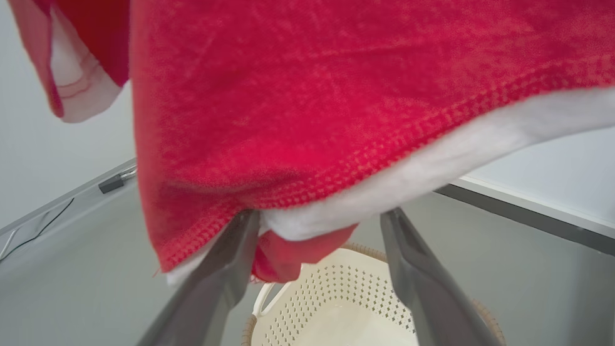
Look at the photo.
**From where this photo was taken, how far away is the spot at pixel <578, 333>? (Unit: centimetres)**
42.7 centimetres

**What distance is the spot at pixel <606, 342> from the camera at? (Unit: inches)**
16.0 inches

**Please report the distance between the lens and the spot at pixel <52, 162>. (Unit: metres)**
0.668 metres

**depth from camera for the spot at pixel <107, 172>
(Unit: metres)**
0.757 metres

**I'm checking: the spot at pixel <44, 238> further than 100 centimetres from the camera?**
No

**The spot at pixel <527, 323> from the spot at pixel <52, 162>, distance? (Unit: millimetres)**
962 millimetres

